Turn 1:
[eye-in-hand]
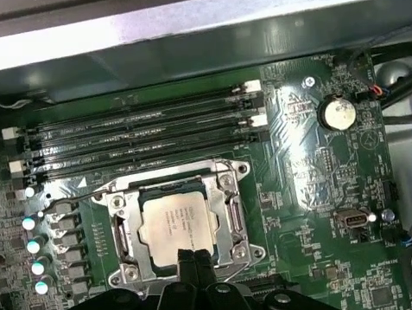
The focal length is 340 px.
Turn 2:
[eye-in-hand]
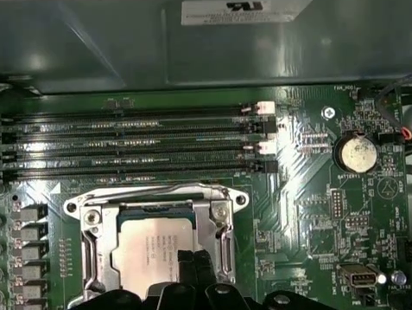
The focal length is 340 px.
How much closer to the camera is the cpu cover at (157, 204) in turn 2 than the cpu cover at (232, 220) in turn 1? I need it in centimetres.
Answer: 3.0
